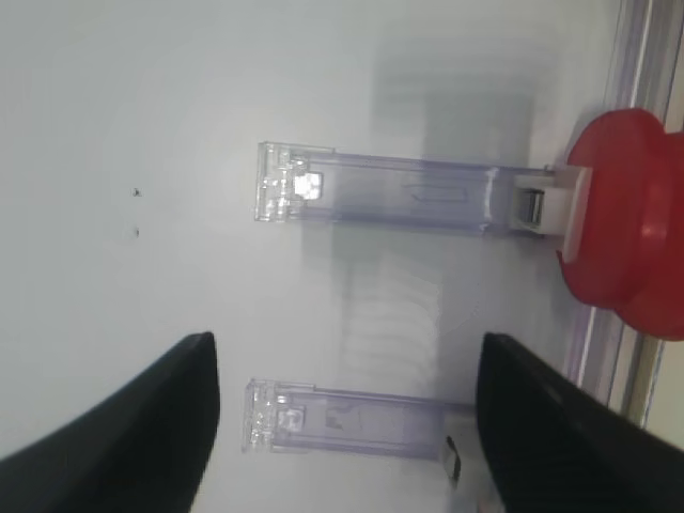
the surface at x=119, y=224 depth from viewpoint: 271 millimetres
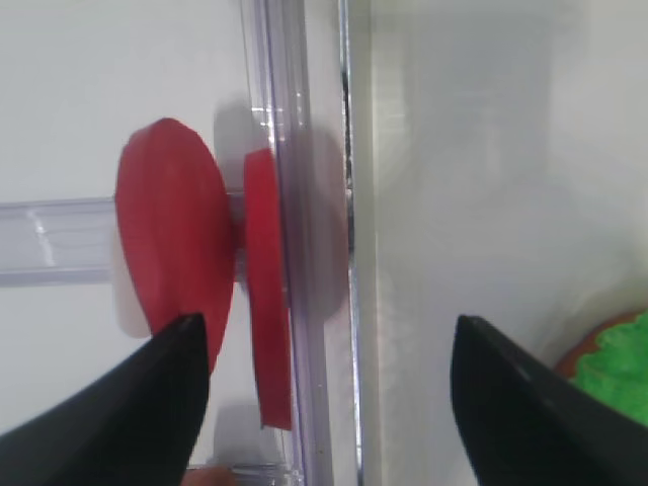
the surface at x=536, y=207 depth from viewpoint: 184 millimetres
